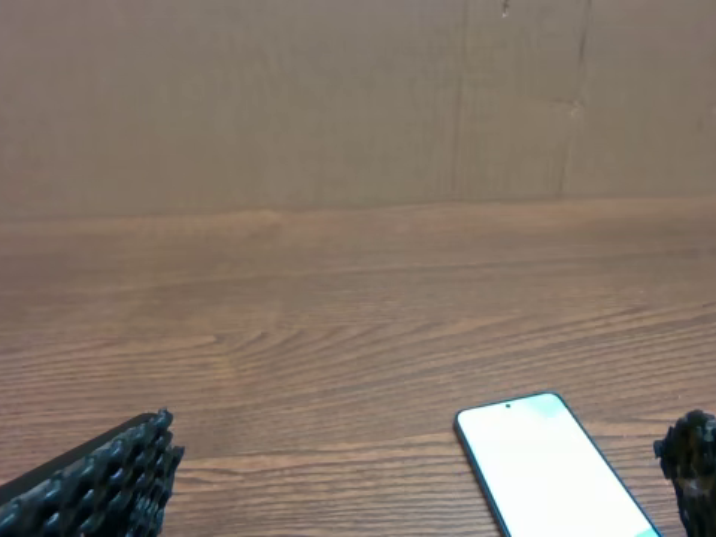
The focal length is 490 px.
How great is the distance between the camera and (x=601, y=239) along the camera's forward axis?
1.703 ft

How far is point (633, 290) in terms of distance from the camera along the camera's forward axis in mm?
431

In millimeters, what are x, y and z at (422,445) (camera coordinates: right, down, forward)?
(41, 110, 297)

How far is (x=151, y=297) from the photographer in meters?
0.463

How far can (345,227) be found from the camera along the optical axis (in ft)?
1.879

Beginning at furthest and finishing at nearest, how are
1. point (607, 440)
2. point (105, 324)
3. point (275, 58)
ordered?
point (275, 58), point (105, 324), point (607, 440)

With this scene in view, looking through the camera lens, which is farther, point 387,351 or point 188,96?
point 188,96

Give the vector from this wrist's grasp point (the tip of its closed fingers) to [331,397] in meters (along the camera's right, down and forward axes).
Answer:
(-0.026, 0.055, 0.244)

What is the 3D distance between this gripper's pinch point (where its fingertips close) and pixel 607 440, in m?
0.256

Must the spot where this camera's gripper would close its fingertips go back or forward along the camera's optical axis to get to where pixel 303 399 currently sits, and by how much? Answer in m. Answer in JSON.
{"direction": "forward", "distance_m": 0.244}

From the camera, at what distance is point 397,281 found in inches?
18.31

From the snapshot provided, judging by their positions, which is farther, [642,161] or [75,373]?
[642,161]

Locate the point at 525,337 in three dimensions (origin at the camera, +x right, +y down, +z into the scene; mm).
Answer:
(136, 56, 381)

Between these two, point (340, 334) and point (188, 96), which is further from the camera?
point (188, 96)

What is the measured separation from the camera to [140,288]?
0.477 m

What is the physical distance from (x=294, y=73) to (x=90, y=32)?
0.210 m

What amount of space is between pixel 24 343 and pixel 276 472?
25.5 centimetres

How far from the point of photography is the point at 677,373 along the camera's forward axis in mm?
334

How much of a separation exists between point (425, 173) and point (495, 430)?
385 millimetres

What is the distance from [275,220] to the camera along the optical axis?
597mm

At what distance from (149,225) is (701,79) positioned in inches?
27.48

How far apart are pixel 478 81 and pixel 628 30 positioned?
0.186 meters

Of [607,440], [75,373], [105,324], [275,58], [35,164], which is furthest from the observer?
[35,164]

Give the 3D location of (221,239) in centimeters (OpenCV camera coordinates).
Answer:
(-15.0, -3.3, 55.8)

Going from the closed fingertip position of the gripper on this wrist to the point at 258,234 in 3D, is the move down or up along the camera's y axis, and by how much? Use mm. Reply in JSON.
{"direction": "up", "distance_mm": 72}

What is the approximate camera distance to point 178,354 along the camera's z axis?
389mm

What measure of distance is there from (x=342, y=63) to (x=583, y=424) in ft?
1.463
